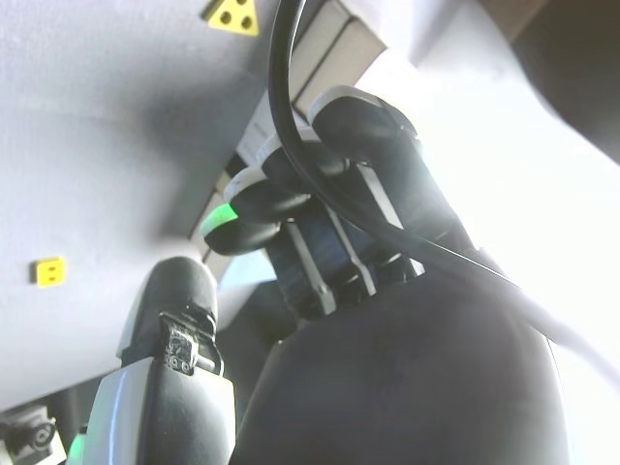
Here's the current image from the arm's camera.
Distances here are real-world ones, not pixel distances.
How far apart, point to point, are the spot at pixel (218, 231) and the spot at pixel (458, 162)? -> approximately 456 mm
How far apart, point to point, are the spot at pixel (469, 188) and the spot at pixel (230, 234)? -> approximately 460 mm
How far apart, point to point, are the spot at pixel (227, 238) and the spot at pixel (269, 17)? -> approximately 253 mm
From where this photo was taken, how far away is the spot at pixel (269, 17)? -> approximately 275 mm
